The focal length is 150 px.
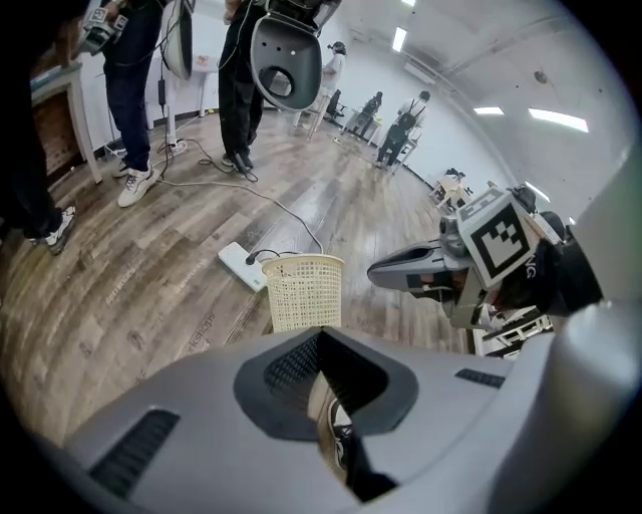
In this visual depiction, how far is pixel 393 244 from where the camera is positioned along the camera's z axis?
1096mm

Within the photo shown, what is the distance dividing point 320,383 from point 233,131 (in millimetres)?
1286

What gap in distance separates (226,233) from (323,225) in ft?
1.720

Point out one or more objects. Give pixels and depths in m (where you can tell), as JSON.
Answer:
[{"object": "wastebasket", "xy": [304, 292]}, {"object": "white power strip", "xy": [245, 266], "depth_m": 0.531}]

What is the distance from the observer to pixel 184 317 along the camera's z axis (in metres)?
0.372

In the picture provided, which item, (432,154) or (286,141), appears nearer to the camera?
(286,141)

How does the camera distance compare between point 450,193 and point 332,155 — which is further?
point 450,193

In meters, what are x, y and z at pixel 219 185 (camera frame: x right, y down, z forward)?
(-0.581, -0.392, 0.736)

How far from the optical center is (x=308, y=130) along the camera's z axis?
2237 millimetres

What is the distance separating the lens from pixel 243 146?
0.763 meters

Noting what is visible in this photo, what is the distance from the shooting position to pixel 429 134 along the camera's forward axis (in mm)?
3227

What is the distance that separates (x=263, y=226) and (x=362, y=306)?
0.612 m

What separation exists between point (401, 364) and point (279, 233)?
72.3cm

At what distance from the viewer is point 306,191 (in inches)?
40.50

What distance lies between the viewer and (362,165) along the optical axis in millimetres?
2094

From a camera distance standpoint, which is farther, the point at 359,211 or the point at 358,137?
the point at 358,137

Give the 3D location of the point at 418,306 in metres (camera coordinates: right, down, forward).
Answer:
(0.624, 0.340, 0.827)

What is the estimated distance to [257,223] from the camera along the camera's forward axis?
70.1 centimetres
